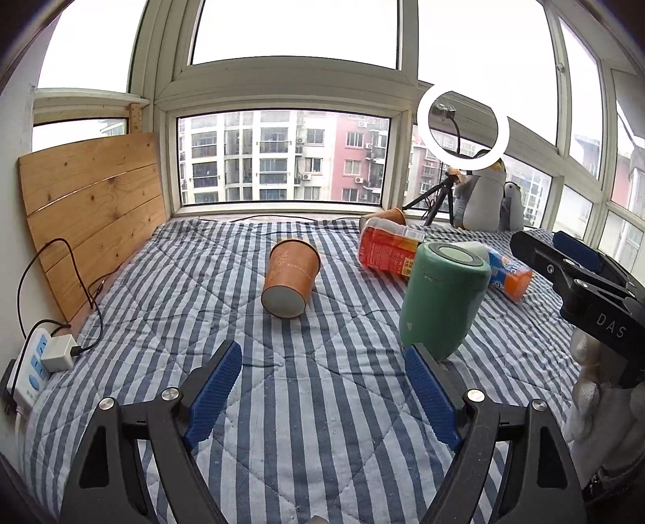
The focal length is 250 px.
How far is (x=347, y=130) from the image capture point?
64.1 centimetres

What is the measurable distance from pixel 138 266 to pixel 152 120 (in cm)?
45.0

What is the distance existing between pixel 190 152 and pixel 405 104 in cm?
64.4

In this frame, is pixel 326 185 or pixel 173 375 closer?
pixel 173 375

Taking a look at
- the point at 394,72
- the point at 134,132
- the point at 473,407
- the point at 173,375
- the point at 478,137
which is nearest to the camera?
the point at 473,407

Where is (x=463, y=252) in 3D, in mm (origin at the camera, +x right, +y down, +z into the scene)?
(134, -22, 211)

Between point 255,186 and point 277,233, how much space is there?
0.276 metres

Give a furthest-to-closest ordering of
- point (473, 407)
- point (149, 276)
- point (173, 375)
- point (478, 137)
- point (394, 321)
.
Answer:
point (478, 137)
point (149, 276)
point (394, 321)
point (173, 375)
point (473, 407)

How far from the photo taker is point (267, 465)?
0.474 ft

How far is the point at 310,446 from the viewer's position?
16.2 centimetres

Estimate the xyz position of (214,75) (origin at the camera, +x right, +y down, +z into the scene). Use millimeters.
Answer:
(-289, -528, 449)

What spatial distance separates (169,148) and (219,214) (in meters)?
0.265

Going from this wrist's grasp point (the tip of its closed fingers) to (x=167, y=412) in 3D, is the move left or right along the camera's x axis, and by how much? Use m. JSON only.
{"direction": "left", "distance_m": 0.050}

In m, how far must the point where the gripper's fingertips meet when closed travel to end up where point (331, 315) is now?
0.175

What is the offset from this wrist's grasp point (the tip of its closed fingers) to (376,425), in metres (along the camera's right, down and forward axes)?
(0.045, 0.094, 0.050)

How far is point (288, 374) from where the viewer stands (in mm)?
226

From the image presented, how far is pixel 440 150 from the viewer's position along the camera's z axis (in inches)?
22.60

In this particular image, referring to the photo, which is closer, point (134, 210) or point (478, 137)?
point (134, 210)

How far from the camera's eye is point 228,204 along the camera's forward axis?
0.703 m

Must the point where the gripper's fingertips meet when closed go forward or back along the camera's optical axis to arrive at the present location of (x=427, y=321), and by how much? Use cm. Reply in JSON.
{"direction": "forward", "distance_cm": 7.7}

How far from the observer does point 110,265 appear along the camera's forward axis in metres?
0.362

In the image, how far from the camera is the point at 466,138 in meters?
0.595

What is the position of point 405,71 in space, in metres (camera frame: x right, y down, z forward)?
(0.232, -0.579, 0.501)

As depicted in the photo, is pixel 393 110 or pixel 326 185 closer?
pixel 393 110

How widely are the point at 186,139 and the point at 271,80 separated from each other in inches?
12.07

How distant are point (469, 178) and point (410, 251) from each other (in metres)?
0.541

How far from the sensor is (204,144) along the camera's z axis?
1.975ft
